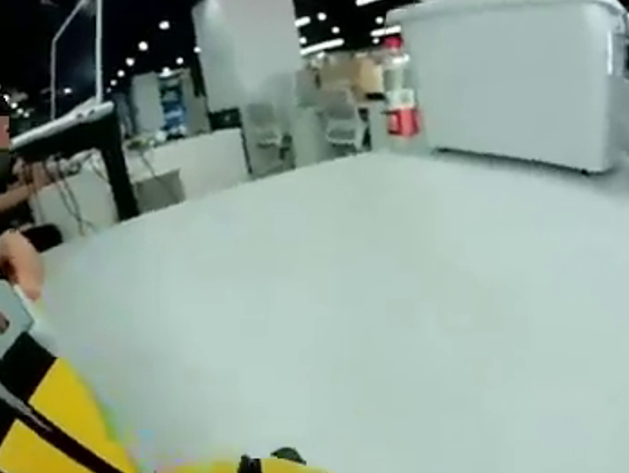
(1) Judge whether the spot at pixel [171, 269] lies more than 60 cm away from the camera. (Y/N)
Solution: N.
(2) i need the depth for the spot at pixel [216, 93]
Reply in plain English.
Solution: Approximately 439.8 cm.
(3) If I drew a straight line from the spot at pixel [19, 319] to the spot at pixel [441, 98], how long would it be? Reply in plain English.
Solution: About 68.1 cm apart.
